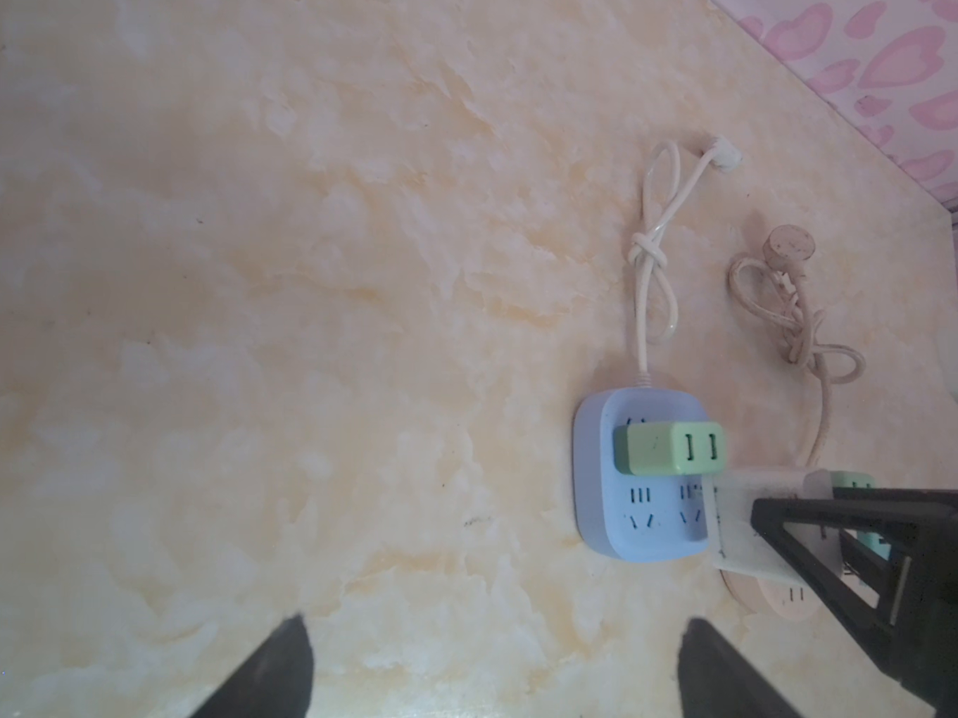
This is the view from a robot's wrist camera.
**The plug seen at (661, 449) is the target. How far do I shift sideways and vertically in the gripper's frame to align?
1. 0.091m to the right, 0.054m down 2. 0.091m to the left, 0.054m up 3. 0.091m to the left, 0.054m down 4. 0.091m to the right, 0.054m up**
1

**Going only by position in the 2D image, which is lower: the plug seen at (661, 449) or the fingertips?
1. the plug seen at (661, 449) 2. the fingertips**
2

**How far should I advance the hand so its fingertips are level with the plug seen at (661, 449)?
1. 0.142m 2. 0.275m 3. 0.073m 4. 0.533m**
1

